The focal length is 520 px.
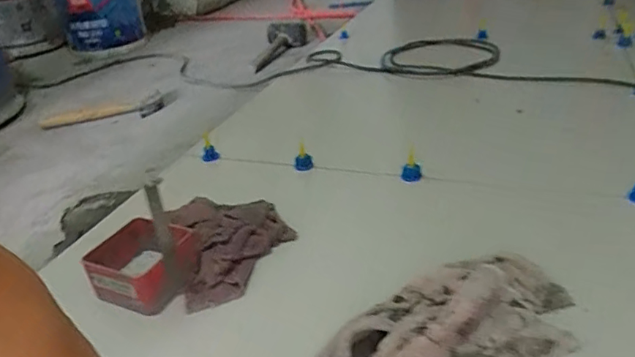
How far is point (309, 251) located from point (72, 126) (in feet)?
1.833

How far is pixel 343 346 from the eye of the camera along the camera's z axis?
47.3cm

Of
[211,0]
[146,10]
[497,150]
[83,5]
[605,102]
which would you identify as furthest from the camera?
[211,0]

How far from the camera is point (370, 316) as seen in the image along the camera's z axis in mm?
504

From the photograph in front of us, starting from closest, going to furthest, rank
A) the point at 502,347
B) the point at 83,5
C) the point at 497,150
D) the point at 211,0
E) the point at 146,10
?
the point at 502,347, the point at 497,150, the point at 83,5, the point at 146,10, the point at 211,0

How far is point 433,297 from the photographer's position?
53.4 centimetres

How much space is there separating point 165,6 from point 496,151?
3.669ft

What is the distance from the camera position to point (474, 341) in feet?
1.563

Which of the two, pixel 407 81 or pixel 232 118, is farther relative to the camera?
pixel 232 118

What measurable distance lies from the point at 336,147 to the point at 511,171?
41.6 centimetres

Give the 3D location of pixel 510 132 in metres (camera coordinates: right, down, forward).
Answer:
(0.389, -0.092, 1.044)

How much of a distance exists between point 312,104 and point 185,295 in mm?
750

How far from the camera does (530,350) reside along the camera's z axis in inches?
18.97

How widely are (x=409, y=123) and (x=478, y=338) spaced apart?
0.640 metres

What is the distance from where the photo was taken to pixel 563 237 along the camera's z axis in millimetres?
771

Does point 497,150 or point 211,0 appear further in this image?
point 211,0

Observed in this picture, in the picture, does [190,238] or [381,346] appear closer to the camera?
[381,346]

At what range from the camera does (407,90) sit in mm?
970

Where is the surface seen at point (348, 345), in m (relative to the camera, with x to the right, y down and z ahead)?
(0.028, 0.152, 0.473)

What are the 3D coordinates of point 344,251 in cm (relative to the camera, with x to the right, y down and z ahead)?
(5.1, 13.9, 99.3)

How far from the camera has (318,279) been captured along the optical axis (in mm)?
1040

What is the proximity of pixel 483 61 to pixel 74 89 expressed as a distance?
0.915m

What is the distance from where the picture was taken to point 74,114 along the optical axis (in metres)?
1.153
